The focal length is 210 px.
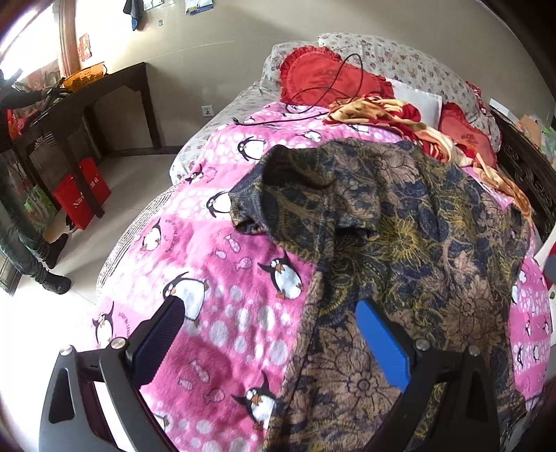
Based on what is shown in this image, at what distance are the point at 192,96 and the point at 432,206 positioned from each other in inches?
60.16

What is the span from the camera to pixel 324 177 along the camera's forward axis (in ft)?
0.92

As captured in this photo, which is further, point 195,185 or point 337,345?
point 195,185

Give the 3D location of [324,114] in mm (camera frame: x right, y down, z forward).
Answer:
(132, -299, 443)

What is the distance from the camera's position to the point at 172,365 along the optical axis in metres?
0.16

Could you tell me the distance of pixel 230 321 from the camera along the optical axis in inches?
7.71

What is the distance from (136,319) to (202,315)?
0.255 ft

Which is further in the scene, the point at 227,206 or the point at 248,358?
the point at 227,206

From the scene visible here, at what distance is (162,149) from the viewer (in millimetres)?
1472

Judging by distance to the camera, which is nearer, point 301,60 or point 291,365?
point 291,365

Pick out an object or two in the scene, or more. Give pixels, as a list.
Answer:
- thin black cable [334, 86]
- dark wooden side table [87, 90]

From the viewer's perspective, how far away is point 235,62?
96.2cm

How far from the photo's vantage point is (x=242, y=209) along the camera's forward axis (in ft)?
0.79

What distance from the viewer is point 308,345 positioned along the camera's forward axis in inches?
7.19

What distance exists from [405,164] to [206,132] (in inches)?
20.07

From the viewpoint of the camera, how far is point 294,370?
0.555ft

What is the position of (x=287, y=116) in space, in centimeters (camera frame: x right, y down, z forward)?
(4.9, -33.0, 51.1)

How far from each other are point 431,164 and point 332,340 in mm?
367
